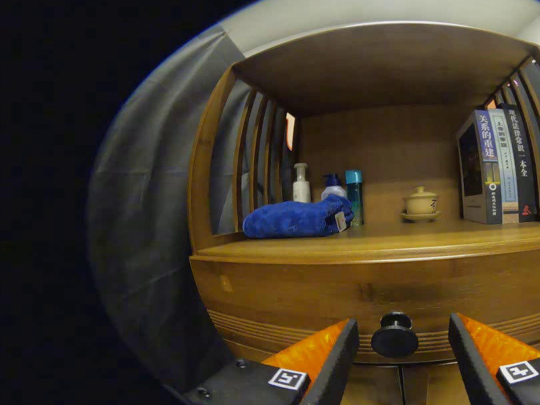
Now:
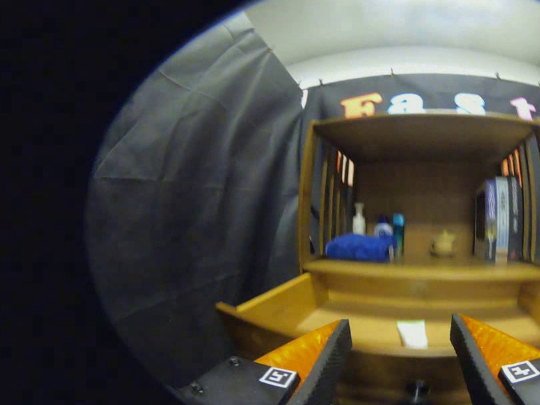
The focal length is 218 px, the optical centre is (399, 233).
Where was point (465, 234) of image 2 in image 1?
[449, 191]
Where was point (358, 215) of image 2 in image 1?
[300, 179]
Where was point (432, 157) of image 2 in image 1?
[394, 97]
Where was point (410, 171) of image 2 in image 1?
[367, 118]
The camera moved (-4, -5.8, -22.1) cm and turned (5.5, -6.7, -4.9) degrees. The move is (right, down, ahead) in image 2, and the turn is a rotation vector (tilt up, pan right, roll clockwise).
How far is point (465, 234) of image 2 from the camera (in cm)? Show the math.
In image 1: (449, 191)
Lens distortion: too large to triangulate
Estimated depth ≈ 79.6 cm
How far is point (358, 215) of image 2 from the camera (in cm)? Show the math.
In image 1: (300, 179)
Lens distortion: too large to triangulate
Estimated depth ≈ 79.0 cm
